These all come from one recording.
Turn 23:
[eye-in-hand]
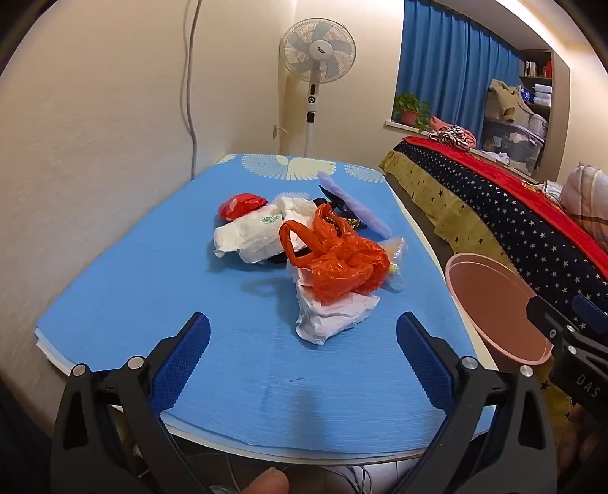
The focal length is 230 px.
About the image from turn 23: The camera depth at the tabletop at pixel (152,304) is 7.6 inches.
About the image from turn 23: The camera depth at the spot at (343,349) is 7.3 inches.
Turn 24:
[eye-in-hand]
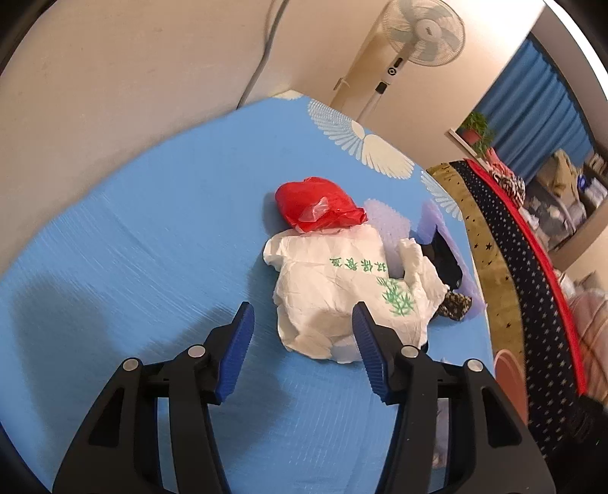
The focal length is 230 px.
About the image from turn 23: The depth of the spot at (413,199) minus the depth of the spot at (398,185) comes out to -7.9 inches.
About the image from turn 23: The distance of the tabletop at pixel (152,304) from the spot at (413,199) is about 36.7 inches.
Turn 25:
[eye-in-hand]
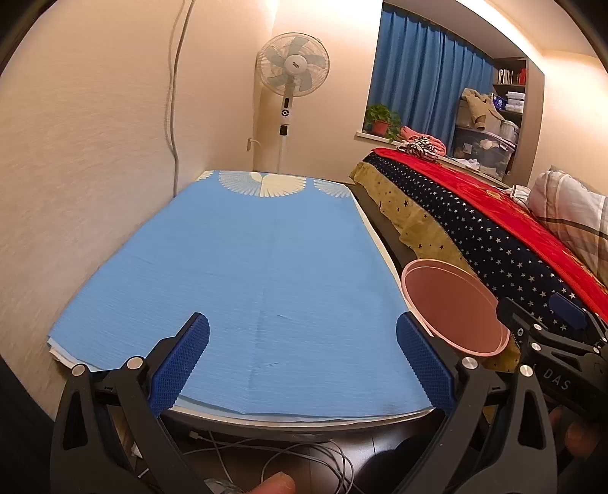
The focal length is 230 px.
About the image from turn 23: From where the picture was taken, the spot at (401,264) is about 11.3 inches away.
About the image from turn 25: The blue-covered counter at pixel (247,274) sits 12.6 inches from the camera.
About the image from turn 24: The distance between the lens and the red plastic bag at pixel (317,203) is 6.9 inches.
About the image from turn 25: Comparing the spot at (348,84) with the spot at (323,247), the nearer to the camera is the spot at (323,247).
